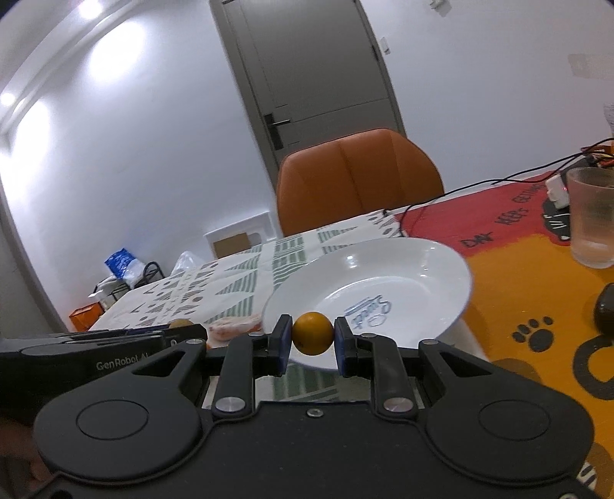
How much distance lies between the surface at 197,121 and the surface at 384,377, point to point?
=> Just about 1.886 m.
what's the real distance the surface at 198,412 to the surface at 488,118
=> Close to 1.079 m.
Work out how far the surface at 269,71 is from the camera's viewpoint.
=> That's 1.471 m.
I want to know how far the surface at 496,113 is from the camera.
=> Roughly 0.722 m.
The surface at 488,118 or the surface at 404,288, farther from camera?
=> The surface at 488,118 lies farther out.
